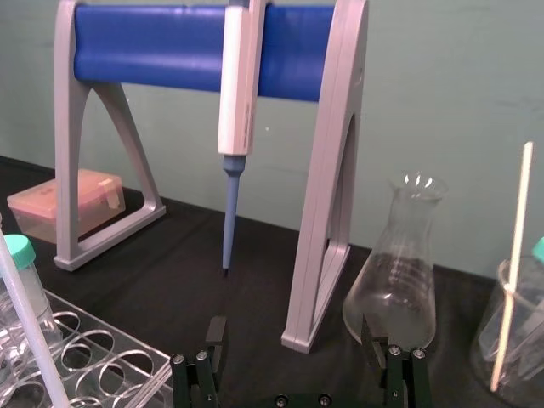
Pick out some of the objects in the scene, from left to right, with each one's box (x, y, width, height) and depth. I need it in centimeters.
1. white plastic stick: [0, 229, 70, 179]; 17.6 cm
2. plastic tube with green cap: [4, 235, 44, 83]; 21.8 cm
3. pink plastic box: [8, 169, 117, 74]; 46.6 cm
4. pipette: [218, 0, 49, 275]; 23.0 cm
5. glass beaker: [343, 172, 104, 177]; 27.1 cm
6. glass beaker: [470, 257, 74, 151]; 24.7 cm

